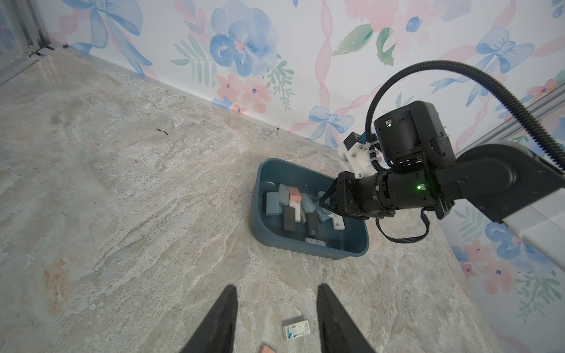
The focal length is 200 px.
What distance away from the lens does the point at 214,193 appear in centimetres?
37.5

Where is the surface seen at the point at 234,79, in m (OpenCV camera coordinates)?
(-0.113, -0.235, 0.501)

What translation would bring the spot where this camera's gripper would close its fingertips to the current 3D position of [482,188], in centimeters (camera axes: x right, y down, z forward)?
(20.1, -4.2, 10.0)

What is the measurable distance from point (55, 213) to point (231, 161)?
27.0cm

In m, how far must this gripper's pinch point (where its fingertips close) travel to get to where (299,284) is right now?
0.29

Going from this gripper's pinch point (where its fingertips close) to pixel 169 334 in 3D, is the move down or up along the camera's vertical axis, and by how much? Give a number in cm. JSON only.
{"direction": "down", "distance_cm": 13.0}

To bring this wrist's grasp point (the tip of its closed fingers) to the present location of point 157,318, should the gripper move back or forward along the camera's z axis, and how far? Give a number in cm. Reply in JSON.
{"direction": "forward", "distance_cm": 15.3}

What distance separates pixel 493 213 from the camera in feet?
0.65

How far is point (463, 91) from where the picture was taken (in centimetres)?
54.4

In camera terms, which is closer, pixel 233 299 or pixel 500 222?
pixel 233 299

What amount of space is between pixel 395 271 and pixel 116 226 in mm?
568

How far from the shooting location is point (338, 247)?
43.1 centimetres

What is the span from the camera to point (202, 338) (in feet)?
0.21

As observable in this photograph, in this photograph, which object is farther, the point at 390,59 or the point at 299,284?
the point at 390,59

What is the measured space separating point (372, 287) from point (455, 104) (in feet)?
1.77

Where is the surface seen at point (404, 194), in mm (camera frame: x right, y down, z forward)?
(166, 18, 261)

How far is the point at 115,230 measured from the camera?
27.8 centimetres

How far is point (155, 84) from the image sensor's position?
0.46 m

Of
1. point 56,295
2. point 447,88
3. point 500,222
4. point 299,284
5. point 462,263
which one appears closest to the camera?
point 500,222

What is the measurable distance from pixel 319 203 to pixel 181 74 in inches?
17.28

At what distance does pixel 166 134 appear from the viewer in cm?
40.0

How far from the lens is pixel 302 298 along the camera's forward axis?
13.46 inches

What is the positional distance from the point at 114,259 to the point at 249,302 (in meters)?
0.19

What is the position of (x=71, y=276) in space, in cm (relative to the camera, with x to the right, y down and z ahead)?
(-24.8, 10.9, 23.6)

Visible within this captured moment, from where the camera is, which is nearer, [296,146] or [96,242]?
[96,242]

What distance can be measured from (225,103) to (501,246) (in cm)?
88.6

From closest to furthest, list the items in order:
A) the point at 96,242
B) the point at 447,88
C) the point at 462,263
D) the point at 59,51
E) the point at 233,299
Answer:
the point at 233,299 < the point at 96,242 < the point at 59,51 < the point at 447,88 < the point at 462,263
